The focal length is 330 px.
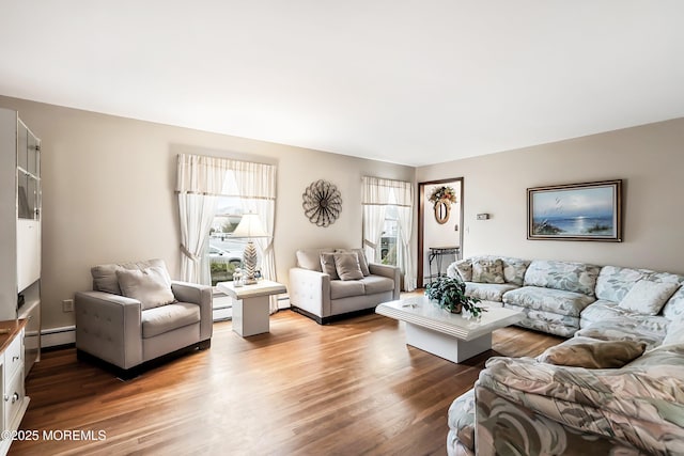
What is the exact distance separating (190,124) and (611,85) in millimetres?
4279

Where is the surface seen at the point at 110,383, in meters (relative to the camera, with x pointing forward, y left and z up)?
(2.61, 1.85, -1.25)

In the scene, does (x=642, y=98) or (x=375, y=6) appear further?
(x=642, y=98)

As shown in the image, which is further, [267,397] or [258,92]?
[258,92]

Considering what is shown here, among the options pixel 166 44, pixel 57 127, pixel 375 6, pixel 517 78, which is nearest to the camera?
pixel 375 6

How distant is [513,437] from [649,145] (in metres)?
4.37

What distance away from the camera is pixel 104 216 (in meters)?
3.53

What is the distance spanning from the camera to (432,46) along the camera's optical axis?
7.19 ft

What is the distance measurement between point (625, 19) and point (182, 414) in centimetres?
370

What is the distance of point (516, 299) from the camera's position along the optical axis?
13.3ft

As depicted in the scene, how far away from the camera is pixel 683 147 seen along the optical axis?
3602mm

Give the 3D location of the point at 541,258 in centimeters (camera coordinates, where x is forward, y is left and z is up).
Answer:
(476, -292, -45)

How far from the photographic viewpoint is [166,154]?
3906 mm

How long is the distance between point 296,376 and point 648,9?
3370mm

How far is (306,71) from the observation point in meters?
2.54

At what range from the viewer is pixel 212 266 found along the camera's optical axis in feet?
14.4

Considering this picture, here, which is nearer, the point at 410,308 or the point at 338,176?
the point at 410,308

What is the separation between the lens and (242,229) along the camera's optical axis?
384 centimetres

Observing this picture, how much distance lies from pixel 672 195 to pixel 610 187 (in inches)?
22.3

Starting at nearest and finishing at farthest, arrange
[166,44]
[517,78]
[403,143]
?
1. [166,44]
2. [517,78]
3. [403,143]

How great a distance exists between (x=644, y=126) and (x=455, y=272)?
287 centimetres

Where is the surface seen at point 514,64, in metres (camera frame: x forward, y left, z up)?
(2.43, -1.29, 1.22)

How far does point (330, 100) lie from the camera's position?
3.14m
